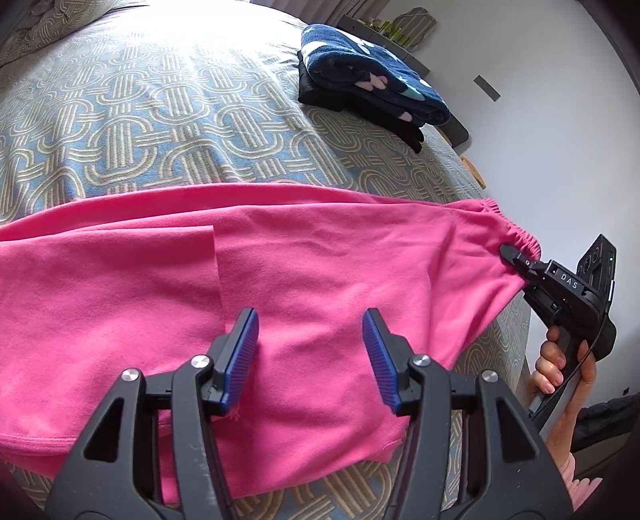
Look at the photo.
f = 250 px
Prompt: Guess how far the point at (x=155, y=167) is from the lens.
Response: 153 mm.

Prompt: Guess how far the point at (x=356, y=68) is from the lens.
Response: 258 mm.

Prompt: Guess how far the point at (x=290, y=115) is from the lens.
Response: 260 mm.

